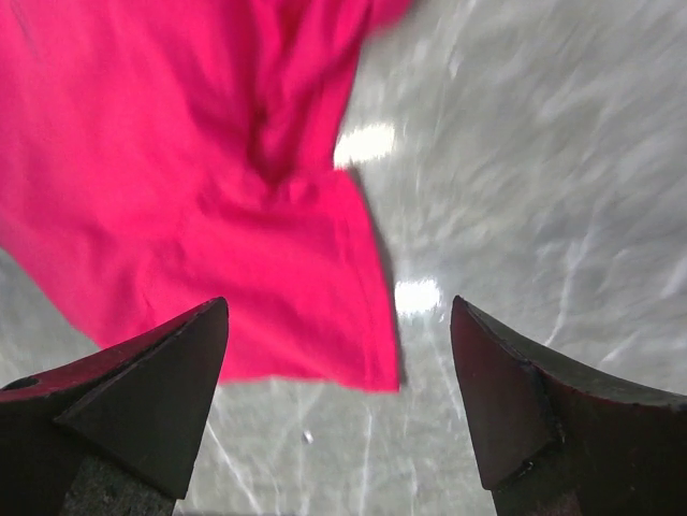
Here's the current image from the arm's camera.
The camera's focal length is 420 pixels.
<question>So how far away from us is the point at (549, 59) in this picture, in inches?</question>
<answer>8.0 in</answer>
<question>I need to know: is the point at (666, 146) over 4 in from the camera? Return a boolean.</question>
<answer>true</answer>
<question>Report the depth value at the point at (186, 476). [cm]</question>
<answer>11.3 cm</answer>
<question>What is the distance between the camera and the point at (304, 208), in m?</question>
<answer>0.265 m</answer>
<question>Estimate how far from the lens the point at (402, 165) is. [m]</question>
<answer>0.241 m</answer>
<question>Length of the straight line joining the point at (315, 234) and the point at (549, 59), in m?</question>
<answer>0.158 m</answer>
